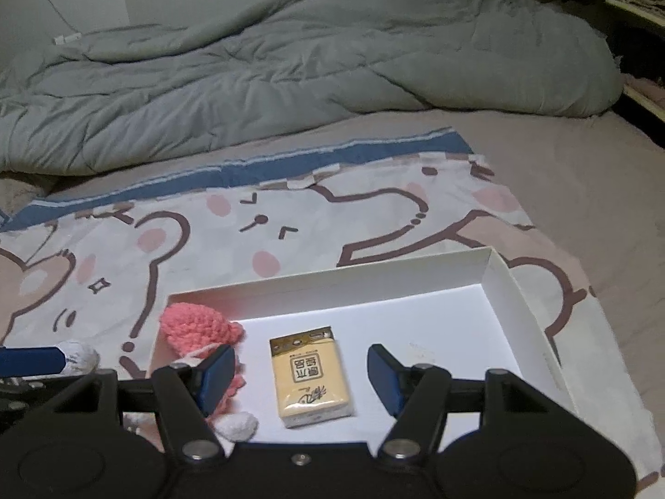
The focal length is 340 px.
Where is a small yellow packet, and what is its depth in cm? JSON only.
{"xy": [313, 394], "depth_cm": 24.2}
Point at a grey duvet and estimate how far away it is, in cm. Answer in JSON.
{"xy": [310, 57], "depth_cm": 59.1}
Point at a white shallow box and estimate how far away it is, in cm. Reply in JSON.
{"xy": [456, 311], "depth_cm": 30.3}
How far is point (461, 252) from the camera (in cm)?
29.5
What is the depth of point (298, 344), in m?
0.274
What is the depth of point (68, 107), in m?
0.561
